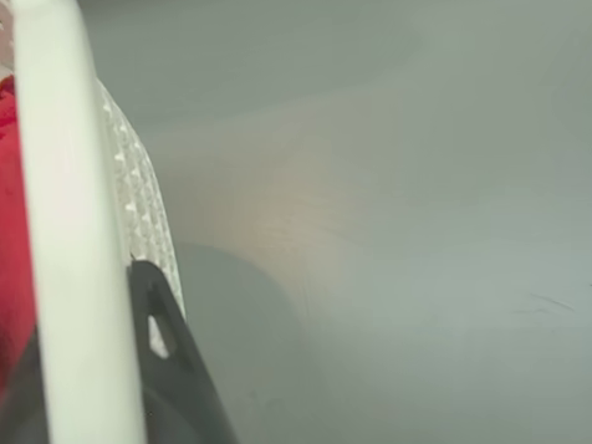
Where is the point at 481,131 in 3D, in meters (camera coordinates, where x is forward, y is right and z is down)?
(0.379, 0.098, -0.050)

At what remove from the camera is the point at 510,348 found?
1.134 ft

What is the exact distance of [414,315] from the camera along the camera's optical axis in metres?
0.353

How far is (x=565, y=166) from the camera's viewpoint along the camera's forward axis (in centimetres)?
36.9

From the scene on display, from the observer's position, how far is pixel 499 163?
373 mm

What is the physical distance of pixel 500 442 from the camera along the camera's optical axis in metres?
0.327

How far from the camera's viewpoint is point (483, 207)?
1.209 feet

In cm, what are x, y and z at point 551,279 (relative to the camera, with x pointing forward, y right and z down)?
(35.6, 12.7, 3.0)

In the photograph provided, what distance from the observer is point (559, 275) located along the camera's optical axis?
1.169ft

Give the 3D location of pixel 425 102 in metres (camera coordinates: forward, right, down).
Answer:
(0.386, 0.070, -0.068)

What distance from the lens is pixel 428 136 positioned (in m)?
0.381

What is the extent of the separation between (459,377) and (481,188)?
0.104 metres

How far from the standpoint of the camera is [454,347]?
347 millimetres
